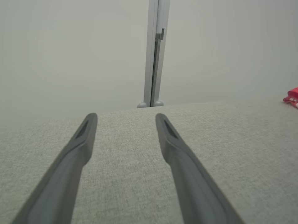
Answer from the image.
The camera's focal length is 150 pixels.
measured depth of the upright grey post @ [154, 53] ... 0.545 m
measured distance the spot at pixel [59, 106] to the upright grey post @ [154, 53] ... 0.387 m
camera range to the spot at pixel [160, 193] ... 0.128 m
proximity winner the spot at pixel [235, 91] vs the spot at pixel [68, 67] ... the spot at pixel [68, 67]
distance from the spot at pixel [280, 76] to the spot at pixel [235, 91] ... 0.252 m
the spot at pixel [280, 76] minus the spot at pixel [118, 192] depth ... 0.638 m
